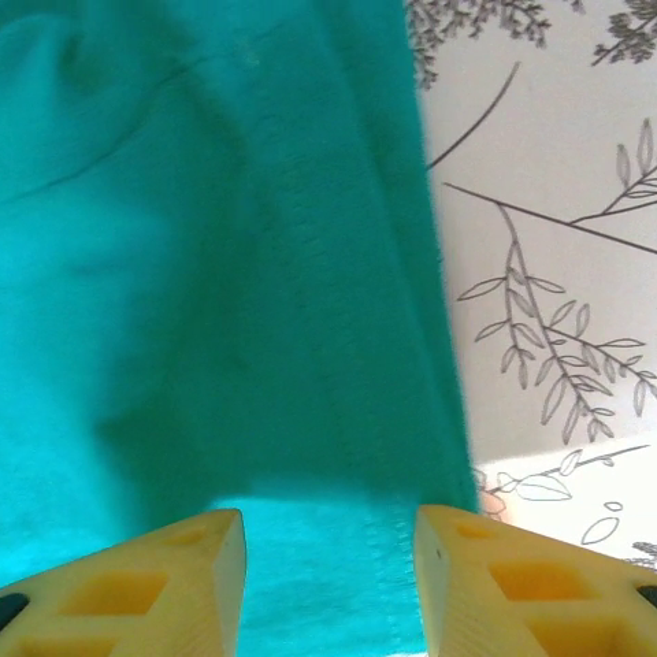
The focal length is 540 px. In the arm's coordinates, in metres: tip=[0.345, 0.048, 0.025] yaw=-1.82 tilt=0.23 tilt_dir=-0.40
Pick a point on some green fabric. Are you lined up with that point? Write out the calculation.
Green fabric: pixel (163, 307)
Going straight down, the gripper lands at: (327, 492)
Offset right in the picture ≈ -0.030 m
Offset up in the picture ≈ 0.039 m
Picture right, in the arm's axes = (cos(yaw), sin(yaw)) = (cos(-1.82), sin(-1.82)) = (-0.247, -0.969)
Picture up, in the arm's axes = (-sin(yaw), cos(yaw)) = (0.969, -0.247)
Move = offset right * picture right + offset up * picture up = -0.030 * (-0.247, -0.969) + 0.039 * (0.969, -0.247) = (0.045, 0.019) m
Target = tip + move = (0.345, 0.048) + (0.045, 0.019) = (0.390, 0.067) m
Length of the move = sqrt(0.045^2 + 0.019^2) = 0.049 m
Lined up (within 0.02 m)? 0.049 >= 0.02, so no
